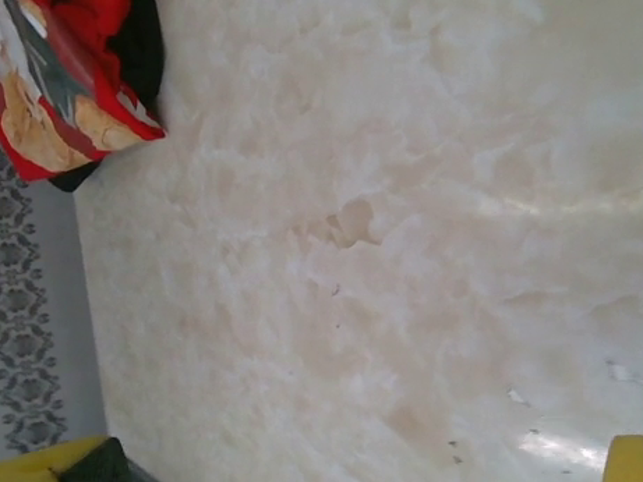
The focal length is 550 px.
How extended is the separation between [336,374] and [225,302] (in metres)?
0.135

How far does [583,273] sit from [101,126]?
40.0 centimetres

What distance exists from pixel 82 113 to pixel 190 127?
0.304ft

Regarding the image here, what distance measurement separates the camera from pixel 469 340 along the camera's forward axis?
0.845ft

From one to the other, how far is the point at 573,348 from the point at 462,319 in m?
0.056

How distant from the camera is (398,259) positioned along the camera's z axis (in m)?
0.288

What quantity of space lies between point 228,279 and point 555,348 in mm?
270

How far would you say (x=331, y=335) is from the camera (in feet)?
1.116

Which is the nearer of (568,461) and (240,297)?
(568,461)

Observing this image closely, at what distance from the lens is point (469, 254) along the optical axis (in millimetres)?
252

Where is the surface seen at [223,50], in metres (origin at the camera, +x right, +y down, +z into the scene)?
(-0.068, -0.134, 0.395)

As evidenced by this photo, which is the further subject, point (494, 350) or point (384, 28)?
point (384, 28)

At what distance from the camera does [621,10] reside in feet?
0.617

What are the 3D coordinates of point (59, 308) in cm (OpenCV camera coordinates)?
(-34.8, 9.1, 75.2)

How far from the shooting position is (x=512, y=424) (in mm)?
244

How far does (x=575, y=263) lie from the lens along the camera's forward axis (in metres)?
0.212

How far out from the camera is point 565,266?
21.5 centimetres

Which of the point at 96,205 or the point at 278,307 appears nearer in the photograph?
the point at 278,307

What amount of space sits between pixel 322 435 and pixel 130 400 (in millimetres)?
370

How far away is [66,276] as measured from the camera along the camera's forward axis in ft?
2.484

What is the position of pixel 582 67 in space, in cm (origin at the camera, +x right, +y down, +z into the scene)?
(9.8, -6.6, 20.1)

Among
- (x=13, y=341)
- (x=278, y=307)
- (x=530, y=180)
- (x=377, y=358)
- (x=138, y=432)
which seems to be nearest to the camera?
(x=530, y=180)

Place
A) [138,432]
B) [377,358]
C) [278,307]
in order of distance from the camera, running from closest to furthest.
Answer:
[377,358], [278,307], [138,432]
